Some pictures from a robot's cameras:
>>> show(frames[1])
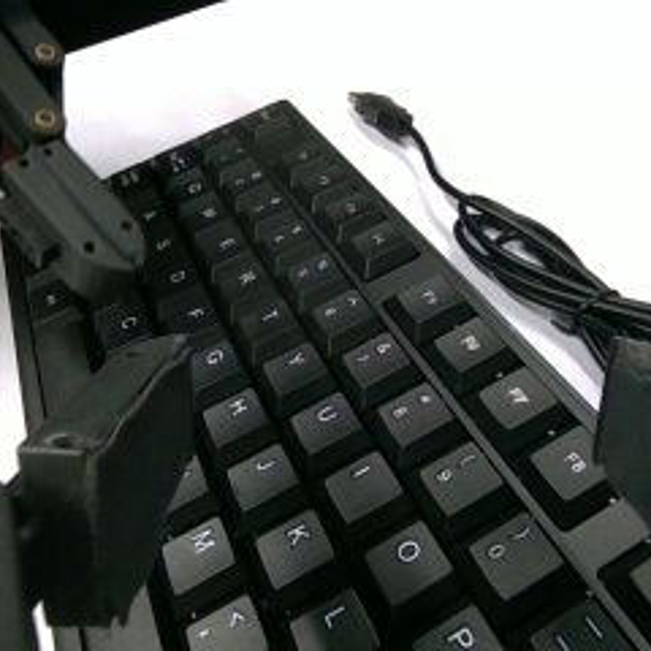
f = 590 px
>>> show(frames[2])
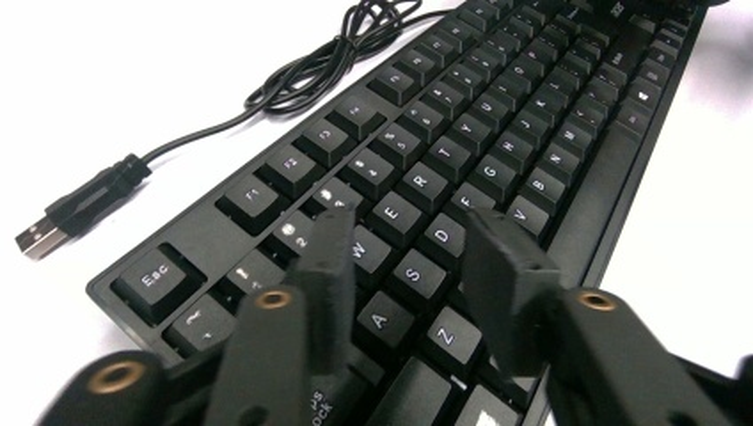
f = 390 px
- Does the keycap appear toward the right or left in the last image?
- Left.
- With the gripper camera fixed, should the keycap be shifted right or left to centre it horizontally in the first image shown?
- Right.
